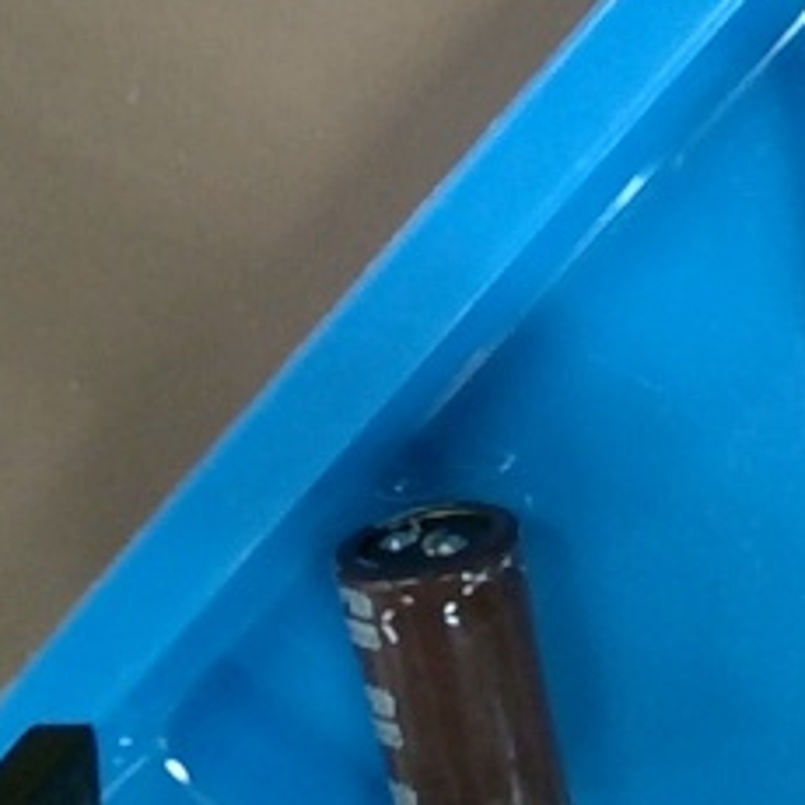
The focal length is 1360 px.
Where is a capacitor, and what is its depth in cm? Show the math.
Position in the image: (435, 586)
Edge pixels: (379, 734), (547, 700)
Size in pixels = sqrt((547 - 379)^2 + (734 - 700)^2) = 171 px
True size: about 2.6 cm
Depth = focal length * true size / size in pixels = 1360 * 2.6 / 171 = 20.7 cm
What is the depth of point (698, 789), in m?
0.238
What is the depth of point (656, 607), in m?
0.230
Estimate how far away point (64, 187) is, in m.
0.218
